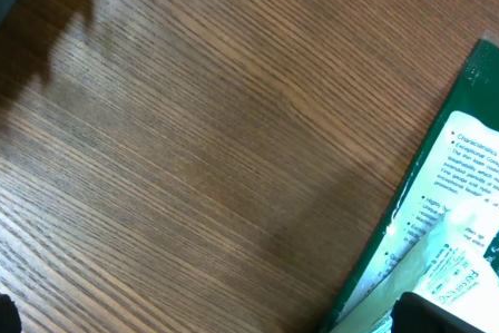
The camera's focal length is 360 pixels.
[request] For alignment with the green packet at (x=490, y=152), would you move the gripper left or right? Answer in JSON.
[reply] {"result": "right"}
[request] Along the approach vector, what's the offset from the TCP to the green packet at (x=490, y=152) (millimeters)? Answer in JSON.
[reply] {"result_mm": 100}
